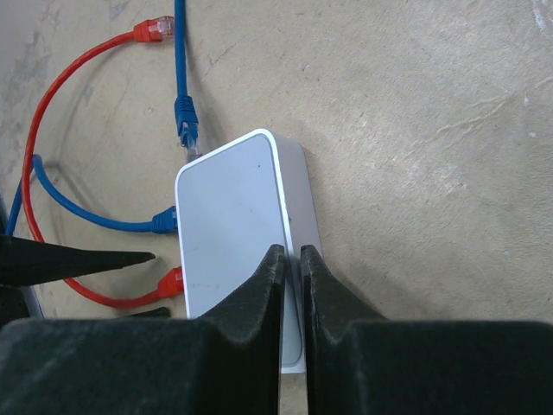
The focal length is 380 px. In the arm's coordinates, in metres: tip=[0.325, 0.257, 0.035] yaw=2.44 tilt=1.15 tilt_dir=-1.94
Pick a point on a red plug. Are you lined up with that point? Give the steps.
Red plug: at (154, 30)
Where the gripper would land if lowered vertically: (322, 281)
Offset right in the picture ~ -0.108 m
Offset up in the picture ~ 0.162 m
Picture right, in the arm's axes = (cos(yaw), sin(yaw)) = (cos(2.44), sin(2.44)) = (-0.764, 0.645)
Picture up, in the arm's axes = (-sin(yaw), cos(yaw)) = (-0.645, -0.764)
Move = offset right * picture right + offset up * picture up = -0.108 * (-0.764, 0.645) + 0.162 * (-0.645, -0.764) = (-0.022, -0.193) m
Goal = tip + move = (0.325, 0.257) + (-0.022, -0.193) = (0.303, 0.064) m
Distance to move = sqrt((-0.022)**2 + (-0.193)**2) = 0.194 m
Lined up (within 0.02 m)? 0.194 >= 0.02, so no
